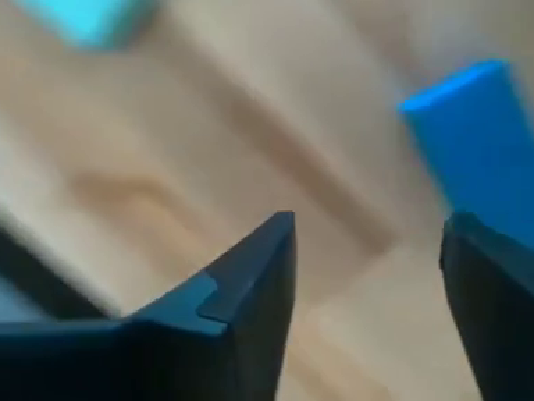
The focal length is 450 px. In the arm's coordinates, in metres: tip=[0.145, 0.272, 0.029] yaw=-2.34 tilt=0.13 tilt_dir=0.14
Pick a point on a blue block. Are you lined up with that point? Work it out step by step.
Blue block: pixel (465, 116)
Where the gripper would land: (375, 172)
Error right in the picture ≈ 0.025 m
Error up in the picture ≈ 0.022 m
Picture right, in the arm's axes = (cos(yaw), sin(yaw)) = (cos(-2.34), sin(-2.34)) = (-0.696, -0.718)
Picture up, in the arm's axes = (-sin(yaw), cos(yaw)) = (0.718, -0.696)
Move = error right × picture right + error up × picture up = 0.025 × (-0.696, -0.718) + 0.022 × (0.718, -0.696) = (-0.002, -0.033) m
Goal = tip + move = (0.145, 0.272) + (-0.002, -0.033) = (0.143, 0.239) m
Distance to move = √((-0.002)² + (-0.033)²) = 0.033 m
Lined up (within 0.02 m)? 0.033 ≥ 0.02, so no
